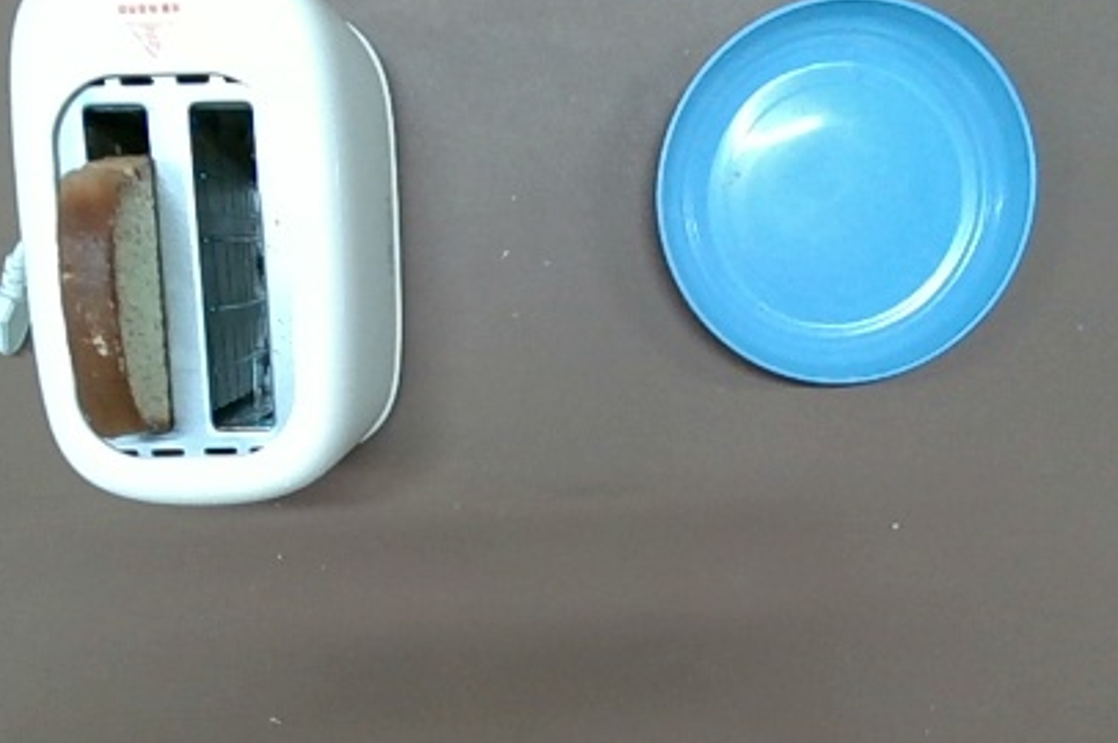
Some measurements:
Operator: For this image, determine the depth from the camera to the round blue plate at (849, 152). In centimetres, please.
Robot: 56.5
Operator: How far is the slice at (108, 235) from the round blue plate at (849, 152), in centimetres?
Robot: 37.9
